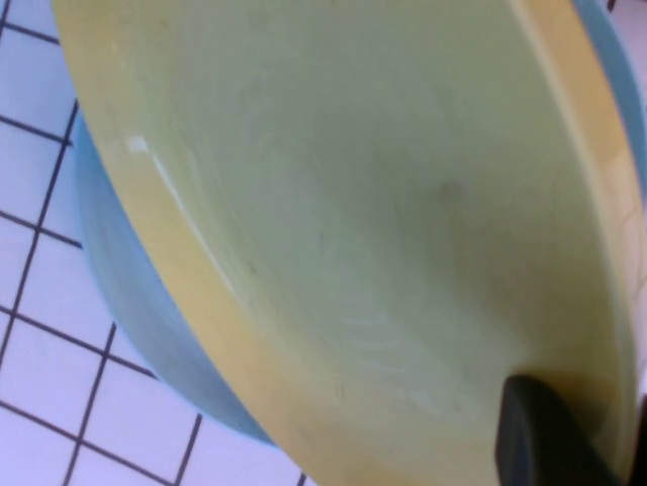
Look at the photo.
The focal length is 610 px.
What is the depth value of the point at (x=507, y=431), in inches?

4.3 in

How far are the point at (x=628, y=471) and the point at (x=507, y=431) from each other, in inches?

0.8 in

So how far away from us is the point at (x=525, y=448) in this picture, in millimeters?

94 mm

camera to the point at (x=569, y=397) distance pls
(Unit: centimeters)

11.8 cm

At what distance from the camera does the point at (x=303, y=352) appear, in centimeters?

20.7 cm

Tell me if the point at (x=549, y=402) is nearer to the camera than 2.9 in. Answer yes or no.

no

